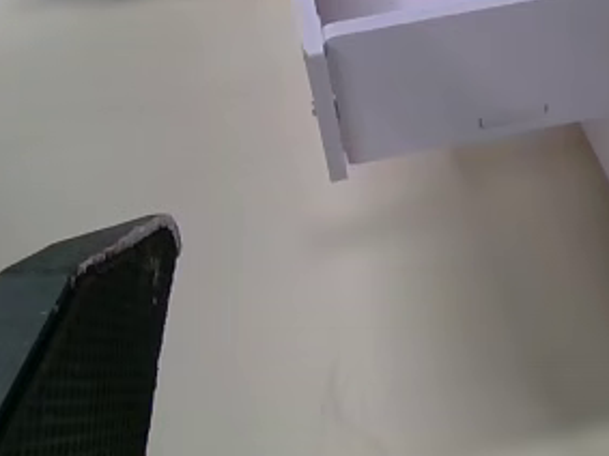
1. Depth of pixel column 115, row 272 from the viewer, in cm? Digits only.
8.6
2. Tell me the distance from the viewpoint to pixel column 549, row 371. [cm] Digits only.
26.3
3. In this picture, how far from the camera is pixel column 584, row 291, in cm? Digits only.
27.6
